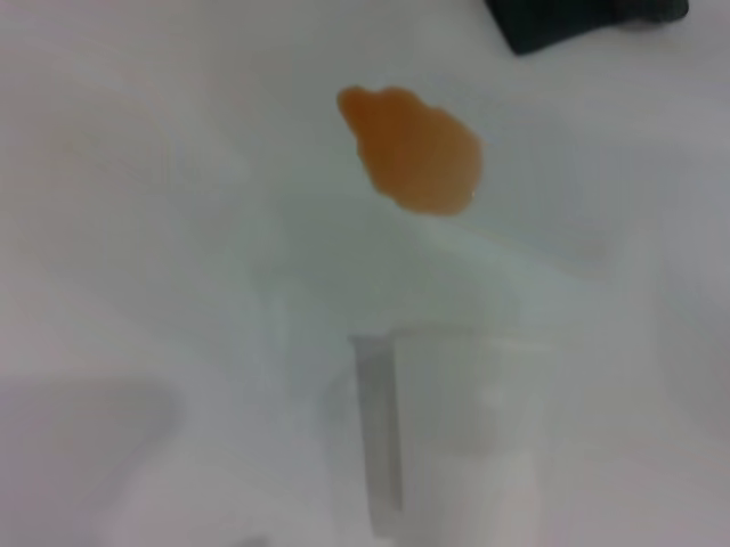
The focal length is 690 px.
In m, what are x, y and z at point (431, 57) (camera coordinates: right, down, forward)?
(0.040, -0.118, 0.375)

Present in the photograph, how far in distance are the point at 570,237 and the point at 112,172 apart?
22.5 cm

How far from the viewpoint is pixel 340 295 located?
32.0cm

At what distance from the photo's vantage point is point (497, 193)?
0.36 meters

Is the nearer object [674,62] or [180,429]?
[180,429]

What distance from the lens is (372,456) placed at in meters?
0.30

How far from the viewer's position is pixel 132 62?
1.100 feet

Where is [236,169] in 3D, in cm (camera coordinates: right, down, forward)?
(-5.7, -5.1, 32.9)

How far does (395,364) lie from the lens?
31.5 cm

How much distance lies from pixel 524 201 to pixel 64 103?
0.23m

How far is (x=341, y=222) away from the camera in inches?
13.07

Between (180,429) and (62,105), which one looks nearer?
(180,429)

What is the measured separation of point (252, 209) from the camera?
32.4 cm

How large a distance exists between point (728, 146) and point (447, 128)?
0.554 feet

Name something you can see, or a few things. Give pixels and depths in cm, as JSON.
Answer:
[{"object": "rag", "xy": [581, 22], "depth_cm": 39.8}, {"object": "stain", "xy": [412, 148], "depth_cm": 35.4}, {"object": "cup", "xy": [451, 439], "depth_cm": 30.9}]

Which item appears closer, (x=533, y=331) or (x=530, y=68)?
(x=533, y=331)

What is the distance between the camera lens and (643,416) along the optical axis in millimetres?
334

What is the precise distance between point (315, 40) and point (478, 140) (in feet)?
0.33
